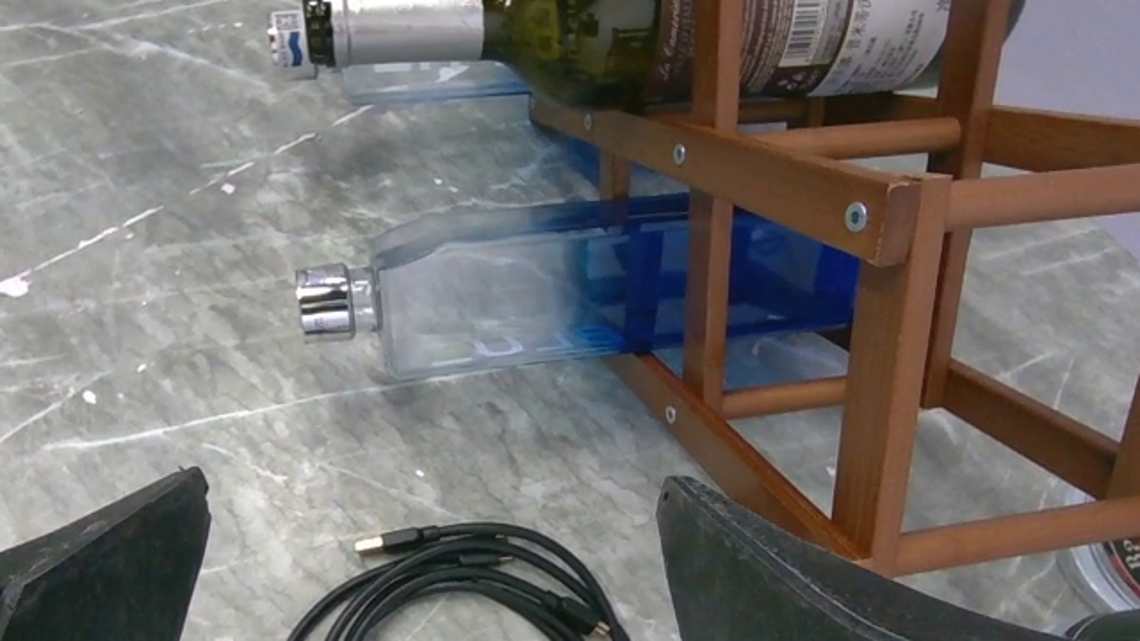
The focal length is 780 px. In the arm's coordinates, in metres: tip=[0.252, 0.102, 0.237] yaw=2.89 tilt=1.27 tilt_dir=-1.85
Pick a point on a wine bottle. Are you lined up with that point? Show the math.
Wine bottle: at (588, 32)
Spot straight below the gripper: (407, 626)
Gap right in the picture ≈ 0.061 m
Gap up in the picture ≈ 0.201 m
Picture right, in the arm's axes = (cos(yaw), sin(yaw)) = (cos(2.89), sin(2.89)) = (-0.969, 0.249)
Picture up, in the arm's axes = (-sin(yaw), cos(yaw)) = (-0.249, -0.969)
Move = gap right × picture right + gap up × picture up = 0.061 × (-0.969, 0.249) + 0.201 × (-0.249, -0.969) = (-0.109, -0.180) m
Goal = tip + move = (0.252, 0.102) + (-0.109, -0.180) = (0.143, -0.078) m
Distance to move = √((-0.109)² + (-0.180)²) = 0.210 m
Lined up (within 0.02 m)? 0.210 ≥ 0.02, so no
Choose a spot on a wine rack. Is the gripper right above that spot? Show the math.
Wine rack: at (788, 193)
Spot straight below the gripper: (407, 626)
Gap right in the picture ≈ 0.102 m
Gap up in the picture ≈ 0.100 m
Picture right, in the arm's axes = (cos(yaw), sin(yaw)) = (cos(2.89), sin(2.89)) = (-0.969, 0.249)
Picture up, in the arm's axes = (-sin(yaw), cos(yaw)) = (-0.249, -0.969)
Move = gap right × picture right + gap up × picture up = 0.102 × (-0.969, 0.249) + 0.100 × (-0.249, -0.969) = (-0.124, -0.072) m
Goal = tip + move = (0.252, 0.102) + (-0.124, -0.072) = (0.128, 0.030) m
Distance to move = √((-0.124)² + (-0.072)²) = 0.143 m
Lined up (within 0.02 m)? 0.143 ≥ 0.02, so no
